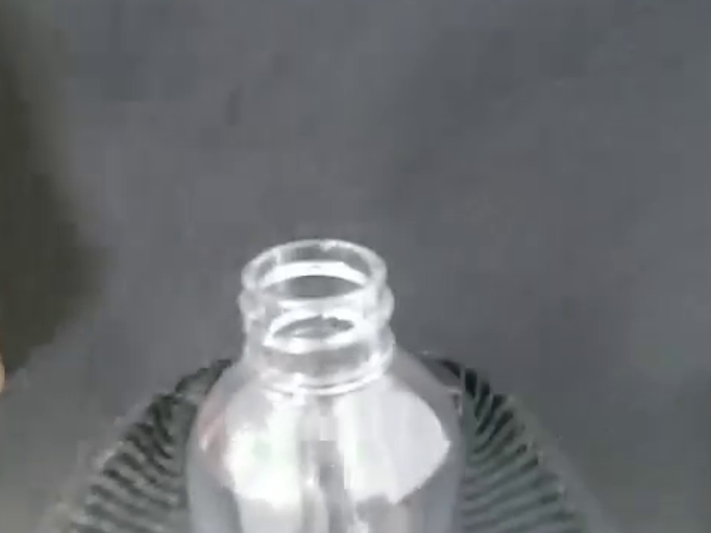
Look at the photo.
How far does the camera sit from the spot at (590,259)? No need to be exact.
It's about 197 millimeters away.
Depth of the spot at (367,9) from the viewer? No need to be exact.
The depth is 183 millimeters.
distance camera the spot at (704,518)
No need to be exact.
Somewhere near 211 millimeters.
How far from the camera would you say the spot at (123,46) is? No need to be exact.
The spot at (123,46) sits about 179 millimeters away.
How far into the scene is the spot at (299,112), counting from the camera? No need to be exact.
184 millimeters from the camera.
